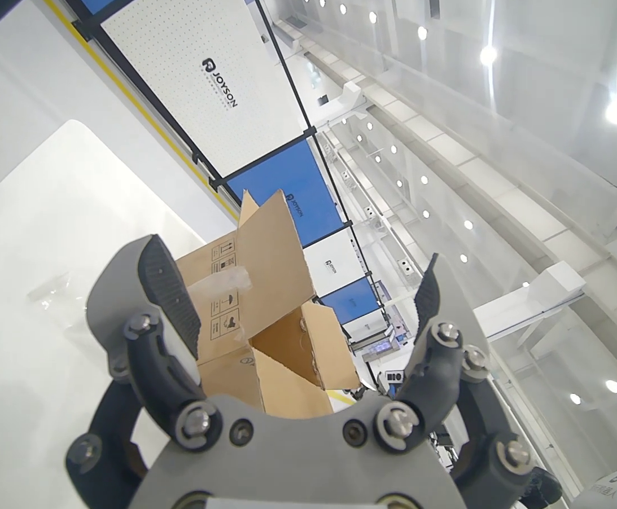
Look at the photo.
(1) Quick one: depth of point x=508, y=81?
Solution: 437 centimeters
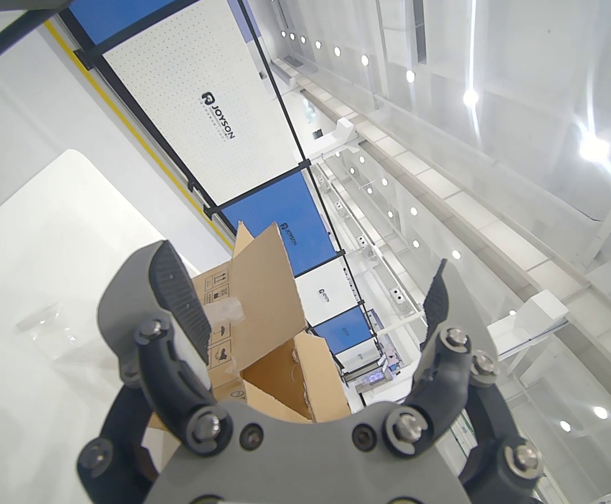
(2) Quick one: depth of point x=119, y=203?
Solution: 53 centimeters
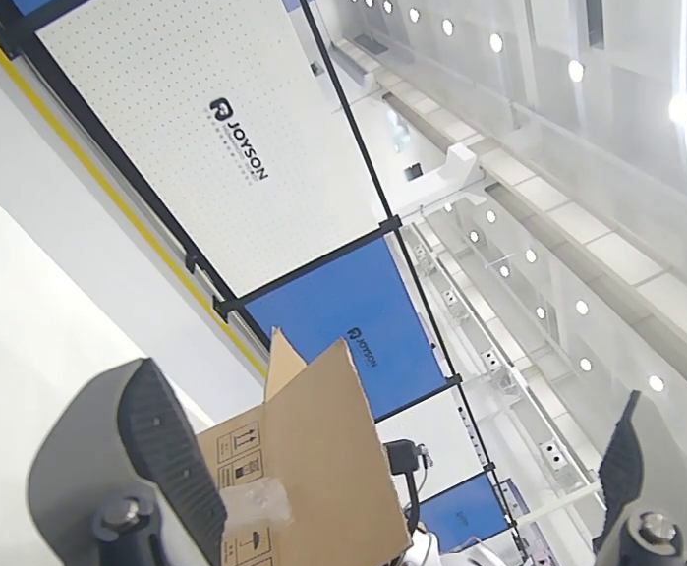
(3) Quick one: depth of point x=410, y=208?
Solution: 805 centimeters
